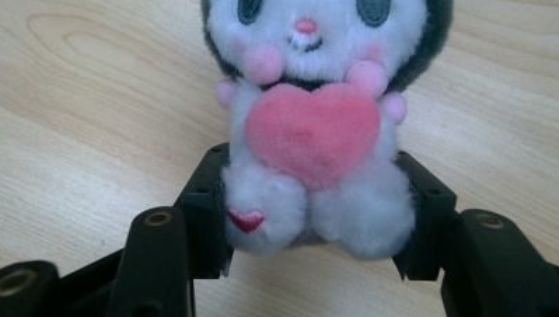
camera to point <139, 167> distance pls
Around 0.152 meters.
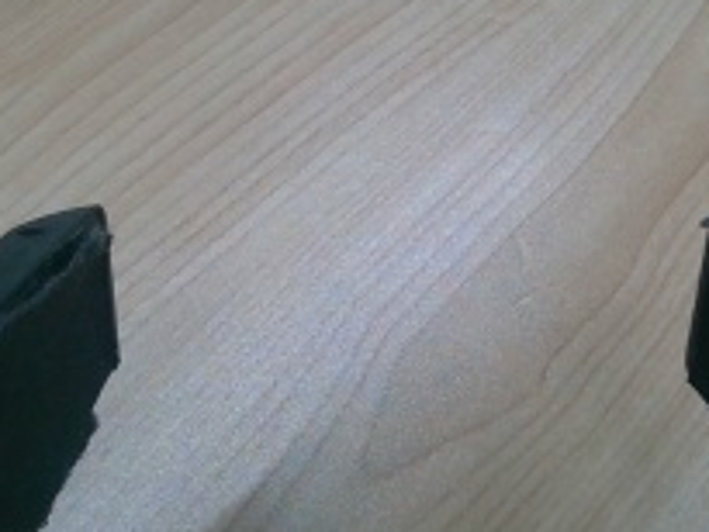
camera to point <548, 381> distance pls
Around 0.137 meters.
